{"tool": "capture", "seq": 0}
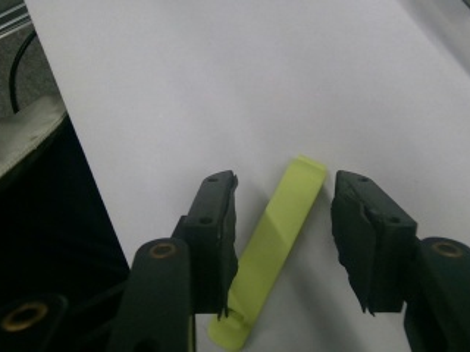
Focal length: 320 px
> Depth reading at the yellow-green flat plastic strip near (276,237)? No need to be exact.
roughly 10cm
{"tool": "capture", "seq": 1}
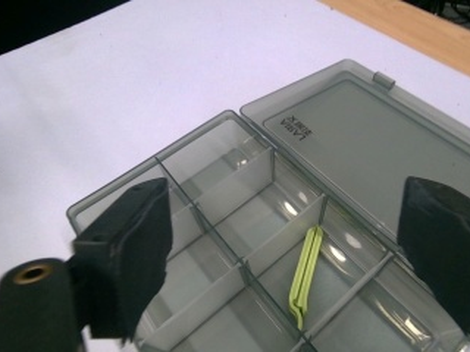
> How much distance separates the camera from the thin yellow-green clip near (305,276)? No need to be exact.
roughly 19cm
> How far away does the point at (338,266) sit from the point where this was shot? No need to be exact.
roughly 20cm
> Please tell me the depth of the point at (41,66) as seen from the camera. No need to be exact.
roughly 37cm
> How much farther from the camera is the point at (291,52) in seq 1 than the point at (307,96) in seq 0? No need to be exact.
21cm
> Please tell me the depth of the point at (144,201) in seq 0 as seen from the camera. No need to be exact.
roughly 12cm
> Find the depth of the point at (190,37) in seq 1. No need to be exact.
roughly 37cm
